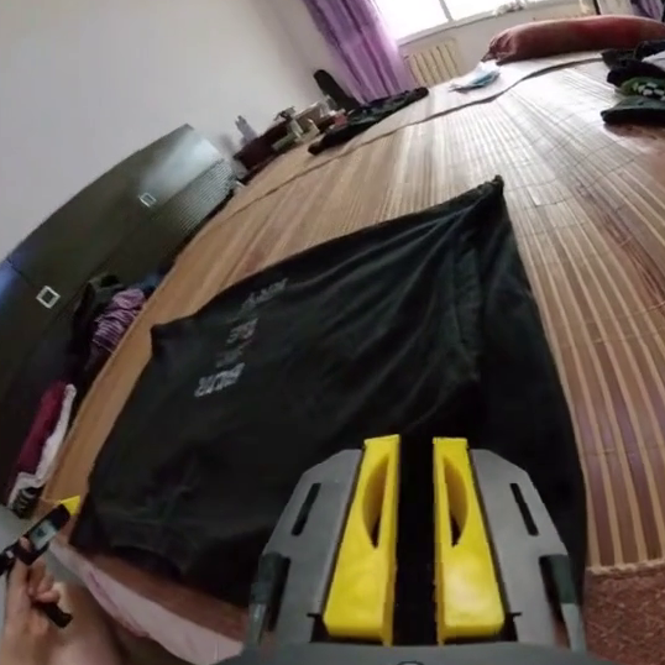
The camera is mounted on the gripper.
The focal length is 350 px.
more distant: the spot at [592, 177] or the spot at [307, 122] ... the spot at [307, 122]
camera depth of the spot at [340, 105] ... 230 inches
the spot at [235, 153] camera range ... 147 inches
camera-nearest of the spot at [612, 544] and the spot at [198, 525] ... the spot at [612, 544]
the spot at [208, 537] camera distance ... 16 inches
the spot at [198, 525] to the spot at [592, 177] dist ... 32 inches
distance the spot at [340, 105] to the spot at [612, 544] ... 281 inches
